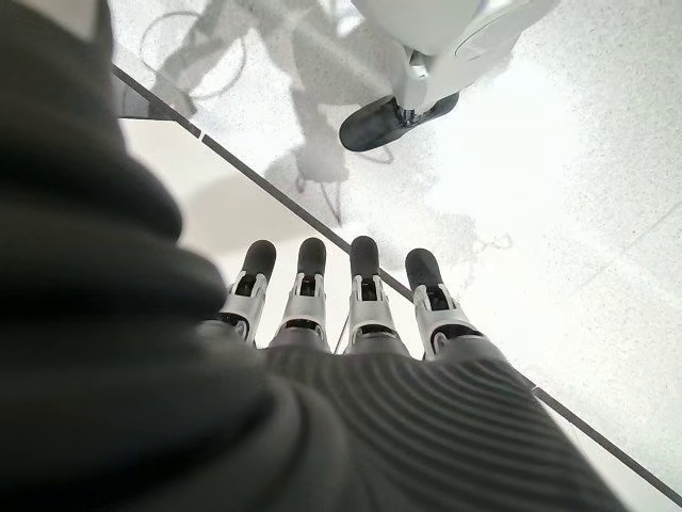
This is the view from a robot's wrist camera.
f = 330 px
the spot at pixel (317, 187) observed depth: 59 centimeters
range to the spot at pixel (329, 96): 56 centimeters
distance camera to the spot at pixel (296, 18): 56 centimeters
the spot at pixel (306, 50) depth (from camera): 56 centimeters
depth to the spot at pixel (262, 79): 59 centimeters
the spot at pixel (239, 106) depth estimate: 60 centimeters
